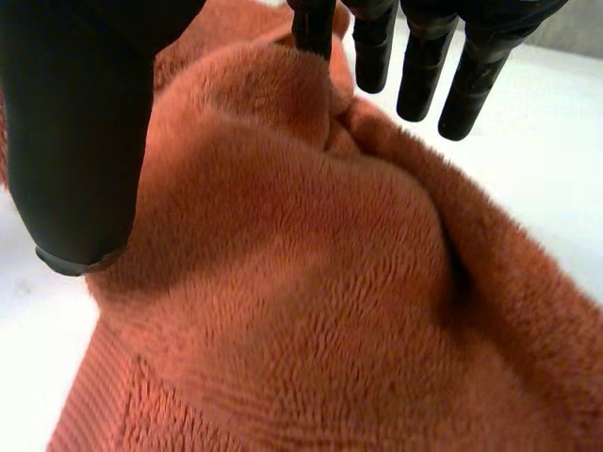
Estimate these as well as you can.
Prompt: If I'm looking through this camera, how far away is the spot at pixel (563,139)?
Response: That's 26.7 centimeters.

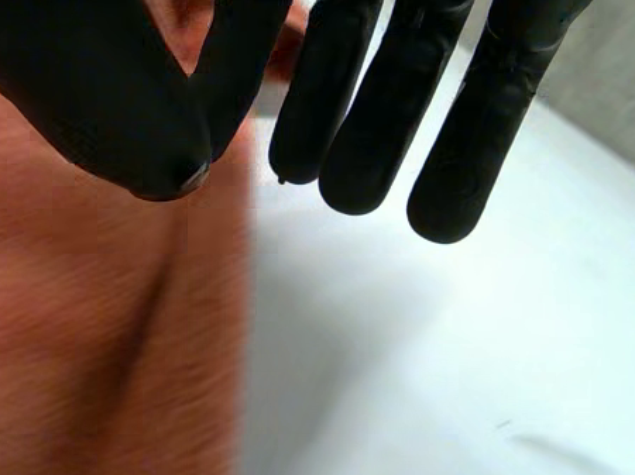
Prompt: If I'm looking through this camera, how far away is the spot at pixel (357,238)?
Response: That's 24.2 centimeters.

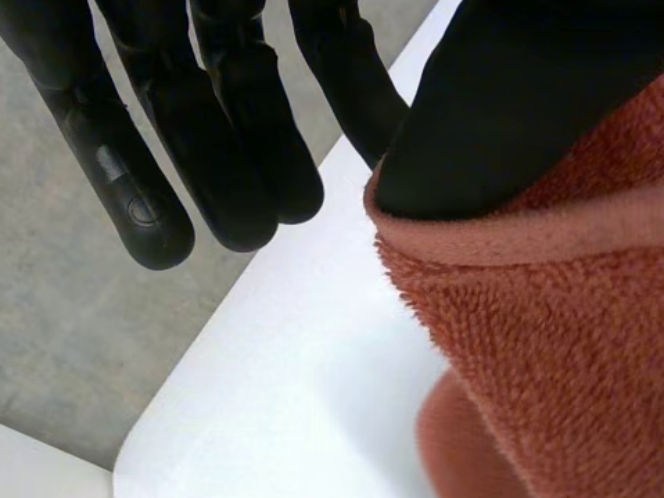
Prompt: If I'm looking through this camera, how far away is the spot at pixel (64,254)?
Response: That's 58.1 centimeters.

